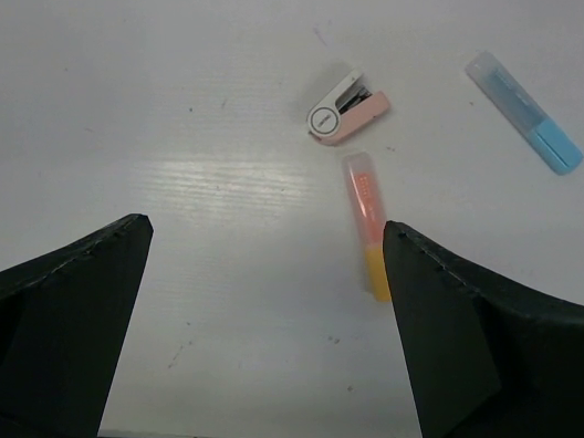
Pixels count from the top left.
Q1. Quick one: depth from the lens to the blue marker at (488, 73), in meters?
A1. 0.348m

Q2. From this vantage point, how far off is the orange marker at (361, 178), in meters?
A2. 0.343m

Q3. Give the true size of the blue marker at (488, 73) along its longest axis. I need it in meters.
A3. 0.115m

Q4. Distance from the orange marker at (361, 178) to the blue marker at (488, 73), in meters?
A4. 0.134m

